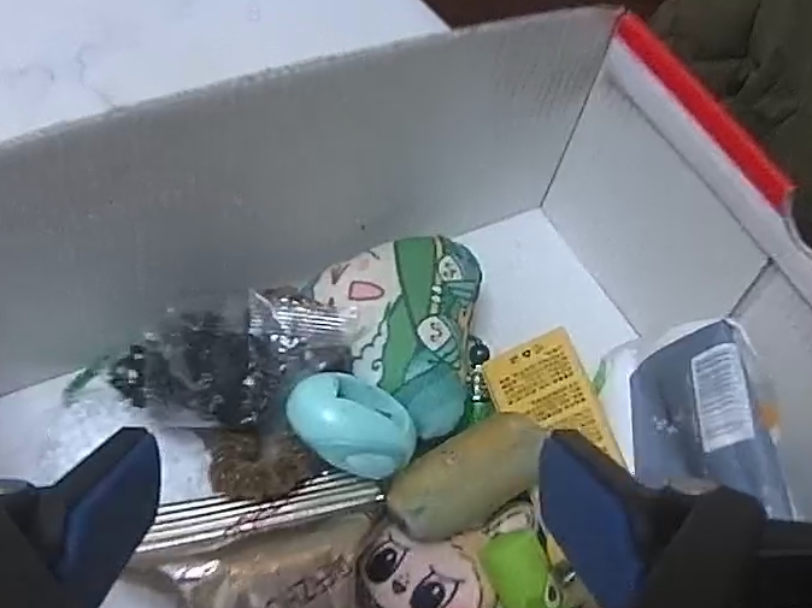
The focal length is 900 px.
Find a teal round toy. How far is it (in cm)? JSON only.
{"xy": [345, 418], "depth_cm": 25.1}
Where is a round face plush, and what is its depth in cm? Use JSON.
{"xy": [424, 592], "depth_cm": 24.2}
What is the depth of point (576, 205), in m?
0.364
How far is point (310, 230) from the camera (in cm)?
31.5
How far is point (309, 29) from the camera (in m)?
0.448
